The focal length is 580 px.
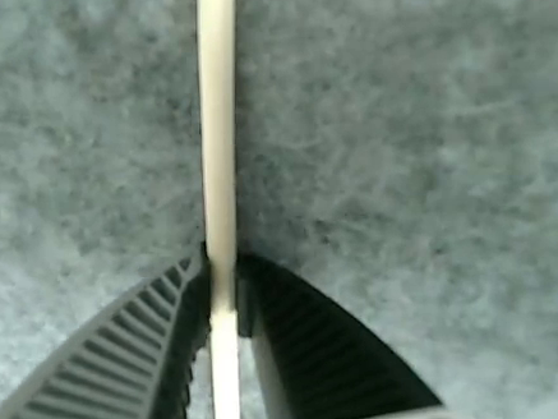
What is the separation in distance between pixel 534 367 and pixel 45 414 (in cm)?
11.0

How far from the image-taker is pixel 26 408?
8.4cm

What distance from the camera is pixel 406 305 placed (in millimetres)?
138

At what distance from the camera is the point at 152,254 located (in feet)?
0.485

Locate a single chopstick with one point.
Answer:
(213, 60)

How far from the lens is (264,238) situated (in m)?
0.135

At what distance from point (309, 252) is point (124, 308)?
1.83 inches

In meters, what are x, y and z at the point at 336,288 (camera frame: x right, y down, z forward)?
(0.014, 0.018, 0.139)

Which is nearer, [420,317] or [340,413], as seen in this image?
[340,413]

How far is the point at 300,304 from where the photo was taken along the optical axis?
0.361 ft

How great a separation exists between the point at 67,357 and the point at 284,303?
1.54 inches

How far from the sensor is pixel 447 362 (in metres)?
0.144

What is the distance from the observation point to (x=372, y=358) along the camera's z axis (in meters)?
0.096

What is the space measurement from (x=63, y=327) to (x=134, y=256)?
32 millimetres

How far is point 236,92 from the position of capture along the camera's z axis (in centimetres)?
12.1

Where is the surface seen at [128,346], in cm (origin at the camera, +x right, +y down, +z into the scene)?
(-2.5, 2.2, 9.7)
